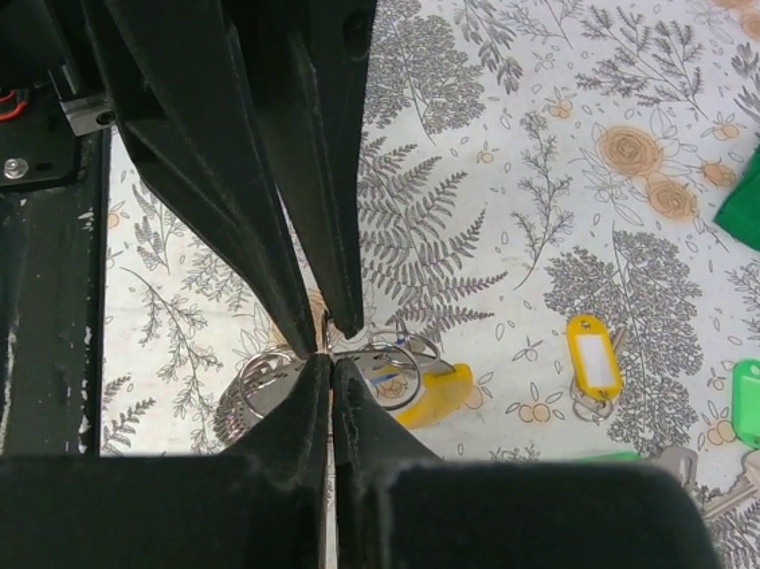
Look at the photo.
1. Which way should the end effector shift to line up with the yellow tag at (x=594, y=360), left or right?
Right
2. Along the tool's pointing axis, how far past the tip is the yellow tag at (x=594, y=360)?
0.075 m
